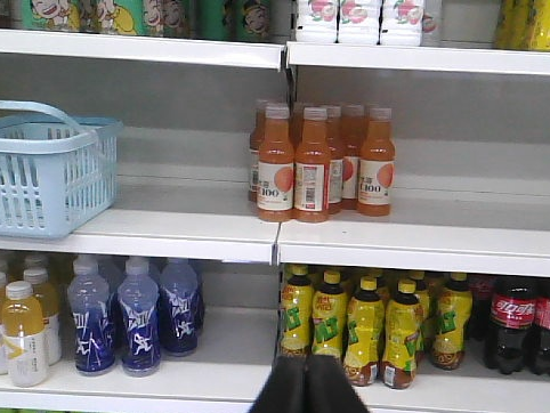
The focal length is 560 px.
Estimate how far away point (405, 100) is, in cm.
114.6
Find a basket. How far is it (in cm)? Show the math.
Location: (26, 180)
Endpoints: (23, 238), (32, 102)
Span in pixels = √((32 - 23)² + (238 - 102)²) = 136 px
Actual span ≈ 20.0 cm
Distance from the camera = focal length × actual span / span in pixels = 560 × 20.0 / 136 = 82.4 cm
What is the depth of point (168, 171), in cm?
120.7
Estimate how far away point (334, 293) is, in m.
1.021
